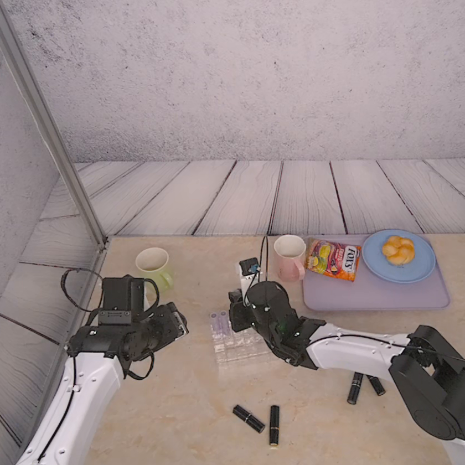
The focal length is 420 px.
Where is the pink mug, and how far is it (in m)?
(288, 249), 1.079 m
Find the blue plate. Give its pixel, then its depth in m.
(420, 266), 1.151 m
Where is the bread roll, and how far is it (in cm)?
(398, 251), 114.3 cm
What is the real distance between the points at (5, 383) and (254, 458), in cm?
52.4
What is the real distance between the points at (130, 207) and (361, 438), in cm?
85.7
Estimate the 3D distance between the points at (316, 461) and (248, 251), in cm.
60.0
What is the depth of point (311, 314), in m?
1.06
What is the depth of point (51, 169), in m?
1.03
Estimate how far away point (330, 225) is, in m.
1.24
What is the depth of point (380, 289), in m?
1.10
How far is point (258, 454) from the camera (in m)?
0.85
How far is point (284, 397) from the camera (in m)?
0.92
